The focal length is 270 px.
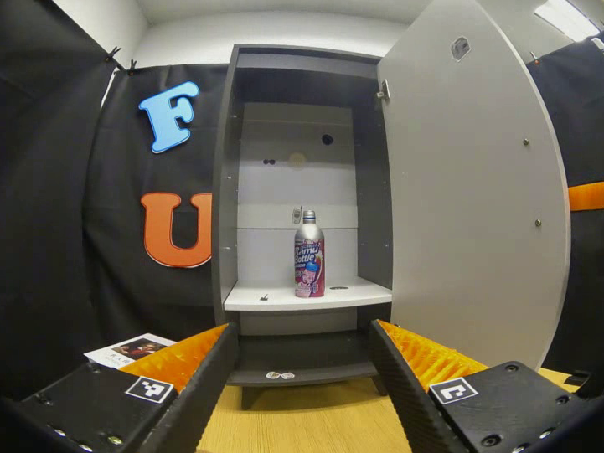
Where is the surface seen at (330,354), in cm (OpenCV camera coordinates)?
(6.7, 36.0, 59.1)

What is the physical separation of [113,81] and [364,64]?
1103 mm

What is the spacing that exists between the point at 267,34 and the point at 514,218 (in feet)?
6.158

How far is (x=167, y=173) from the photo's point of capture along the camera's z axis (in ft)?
2.952

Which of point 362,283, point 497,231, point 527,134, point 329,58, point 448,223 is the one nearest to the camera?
point 527,134

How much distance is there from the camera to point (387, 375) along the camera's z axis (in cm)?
11.3

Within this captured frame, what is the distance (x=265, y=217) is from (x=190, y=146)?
49.7 cm

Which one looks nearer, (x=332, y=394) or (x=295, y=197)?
(x=332, y=394)

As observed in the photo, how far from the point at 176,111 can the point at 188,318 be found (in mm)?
918

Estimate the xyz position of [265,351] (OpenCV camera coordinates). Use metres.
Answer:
(-0.093, 0.361, 0.611)

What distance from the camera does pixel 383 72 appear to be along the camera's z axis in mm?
513

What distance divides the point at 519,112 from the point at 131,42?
7.394ft

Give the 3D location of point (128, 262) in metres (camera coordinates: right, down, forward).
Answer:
(-0.626, 0.160, 0.820)

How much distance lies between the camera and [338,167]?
783mm

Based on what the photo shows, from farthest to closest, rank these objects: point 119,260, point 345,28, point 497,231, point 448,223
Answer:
point 345,28 → point 119,260 → point 448,223 → point 497,231

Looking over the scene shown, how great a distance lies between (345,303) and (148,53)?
2.077 m

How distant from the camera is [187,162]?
923mm

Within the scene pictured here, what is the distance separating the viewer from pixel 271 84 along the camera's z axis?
23.75 inches

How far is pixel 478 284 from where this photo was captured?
0.959ft

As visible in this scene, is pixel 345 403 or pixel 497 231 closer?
pixel 497 231

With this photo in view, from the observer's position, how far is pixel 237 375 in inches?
18.88

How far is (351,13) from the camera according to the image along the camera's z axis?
4.512 ft

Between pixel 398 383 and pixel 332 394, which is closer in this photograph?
pixel 398 383
